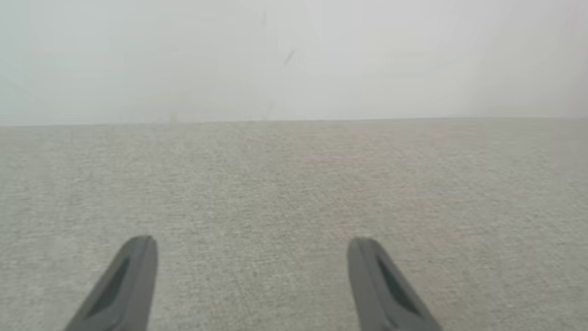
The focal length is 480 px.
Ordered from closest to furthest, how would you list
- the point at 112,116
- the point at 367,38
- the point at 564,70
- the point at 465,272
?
1. the point at 465,272
2. the point at 112,116
3. the point at 367,38
4. the point at 564,70

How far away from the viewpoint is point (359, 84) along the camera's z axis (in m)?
0.572

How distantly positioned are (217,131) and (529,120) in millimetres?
277

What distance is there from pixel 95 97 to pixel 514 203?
0.377m

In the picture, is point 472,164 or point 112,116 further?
point 112,116

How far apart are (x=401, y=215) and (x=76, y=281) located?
0.151 m

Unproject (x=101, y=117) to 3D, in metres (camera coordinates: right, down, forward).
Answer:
(-0.193, -0.049, 0.470)

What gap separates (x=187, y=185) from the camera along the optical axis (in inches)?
9.05

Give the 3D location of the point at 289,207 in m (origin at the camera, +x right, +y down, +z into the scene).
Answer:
(-0.002, 0.020, 0.226)

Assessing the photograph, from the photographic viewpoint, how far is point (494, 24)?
0.608 meters

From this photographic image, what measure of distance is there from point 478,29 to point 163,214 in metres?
0.512

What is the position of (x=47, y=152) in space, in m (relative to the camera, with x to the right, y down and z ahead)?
(-0.134, -0.008, 0.249)

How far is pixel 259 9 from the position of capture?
49.0 cm

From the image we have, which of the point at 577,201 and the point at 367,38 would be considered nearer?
the point at 577,201

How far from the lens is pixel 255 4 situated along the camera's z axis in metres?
0.487

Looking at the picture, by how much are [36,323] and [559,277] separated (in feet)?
0.687

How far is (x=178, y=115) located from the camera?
501 mm

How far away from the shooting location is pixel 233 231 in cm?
20.0

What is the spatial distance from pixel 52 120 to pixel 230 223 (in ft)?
1.083

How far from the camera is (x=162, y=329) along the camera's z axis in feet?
0.475

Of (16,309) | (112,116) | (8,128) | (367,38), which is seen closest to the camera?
(16,309)

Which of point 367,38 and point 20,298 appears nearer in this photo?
point 20,298

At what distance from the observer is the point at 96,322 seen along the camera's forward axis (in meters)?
0.076
